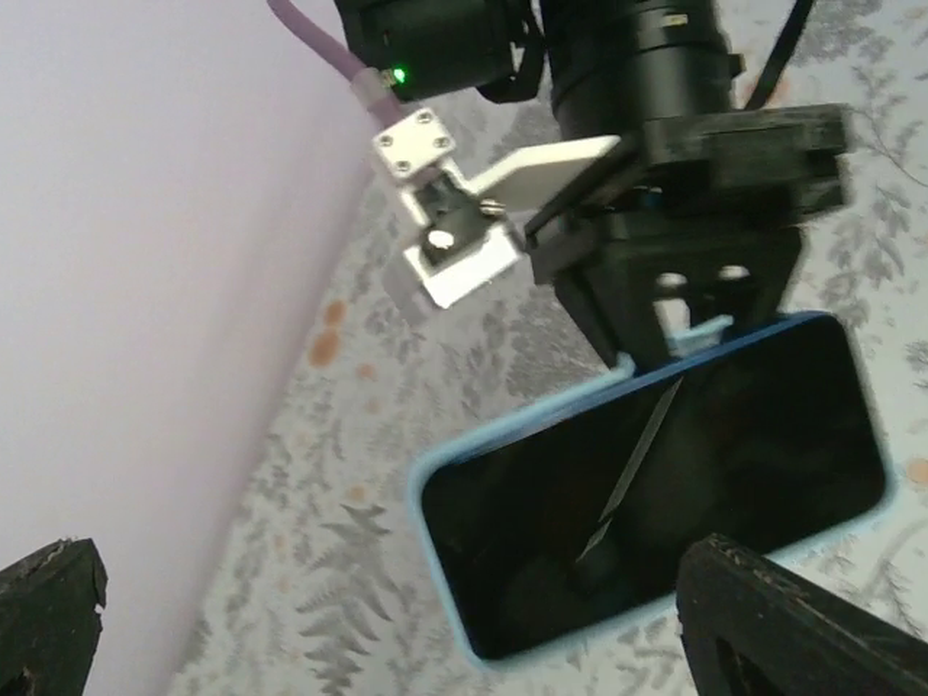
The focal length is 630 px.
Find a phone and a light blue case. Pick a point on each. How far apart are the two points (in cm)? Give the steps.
Phone: pixel (724, 445), depth ≈ 19.6 cm
Light blue case: pixel (695, 344), depth ≈ 21.0 cm
Gap in the image plane ≈ 3.2 cm
Depth gap = 21.0 - 19.6 = 1.4 cm
Total distance = √(gap in the image plane² + depth gap²) = √(3.2² + 1.4²) = 3.5 cm
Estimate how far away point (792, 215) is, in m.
0.186
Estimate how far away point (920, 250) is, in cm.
35.9
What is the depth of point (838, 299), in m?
0.375
